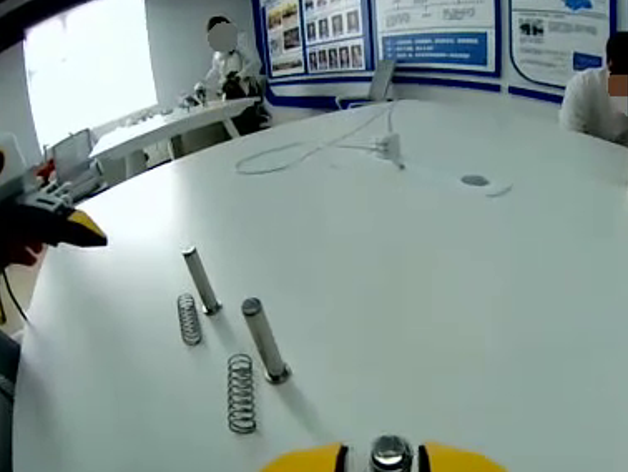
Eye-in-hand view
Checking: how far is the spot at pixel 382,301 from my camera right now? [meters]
The camera is 0.256 meters from the spot at pixel 382,301.
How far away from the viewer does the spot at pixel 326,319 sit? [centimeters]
I'd say 24.9 centimeters.
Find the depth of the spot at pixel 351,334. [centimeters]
The camera is 23.1 centimeters from the spot at pixel 351,334.
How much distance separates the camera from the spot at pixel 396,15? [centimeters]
About 236.7 centimeters from the camera.
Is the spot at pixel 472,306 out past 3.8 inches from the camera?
yes
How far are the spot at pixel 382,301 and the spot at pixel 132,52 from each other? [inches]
It's about 187.3 inches.
